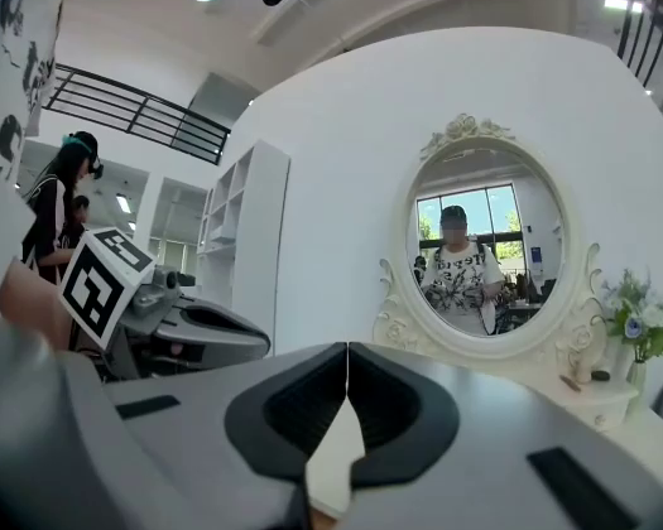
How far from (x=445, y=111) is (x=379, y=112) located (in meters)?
0.305

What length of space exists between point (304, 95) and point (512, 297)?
1.765 meters

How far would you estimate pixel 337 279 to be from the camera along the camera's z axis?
2.444 feet

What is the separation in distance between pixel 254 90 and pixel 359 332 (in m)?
4.959

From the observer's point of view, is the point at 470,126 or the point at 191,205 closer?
the point at 470,126

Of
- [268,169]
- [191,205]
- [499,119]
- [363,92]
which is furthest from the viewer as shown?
[191,205]

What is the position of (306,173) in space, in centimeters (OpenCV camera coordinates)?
(-14.5, -50.2, 97.7)

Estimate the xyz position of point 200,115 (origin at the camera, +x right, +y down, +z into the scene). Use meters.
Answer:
(-2.405, -2.574, 2.450)

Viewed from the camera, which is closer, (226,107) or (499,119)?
(499,119)

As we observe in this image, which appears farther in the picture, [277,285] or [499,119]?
[277,285]

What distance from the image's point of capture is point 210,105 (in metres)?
2.814

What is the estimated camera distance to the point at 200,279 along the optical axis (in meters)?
1.420

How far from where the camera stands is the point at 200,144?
2591 mm

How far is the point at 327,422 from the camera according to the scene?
90 mm

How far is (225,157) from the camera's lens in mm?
2455

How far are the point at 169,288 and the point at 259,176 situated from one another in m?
1.014

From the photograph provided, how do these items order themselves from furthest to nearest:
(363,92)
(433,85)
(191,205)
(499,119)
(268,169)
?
(191,205), (268,169), (363,92), (433,85), (499,119)

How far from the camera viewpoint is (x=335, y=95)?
0.906 m

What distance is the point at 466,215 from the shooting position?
45.5 cm

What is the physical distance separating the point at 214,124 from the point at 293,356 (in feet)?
13.726

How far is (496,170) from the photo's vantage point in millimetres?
391

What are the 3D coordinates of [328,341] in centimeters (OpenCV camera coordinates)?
(-1.2, 30.7, 74.8)

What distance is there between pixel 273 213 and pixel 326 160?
42.9 cm
